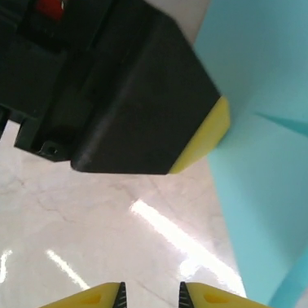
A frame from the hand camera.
Image up/down needed from the tool axis for the paper @ (298, 103) ... up
the paper @ (298, 103) left/right from fingers ... right: 6 cm
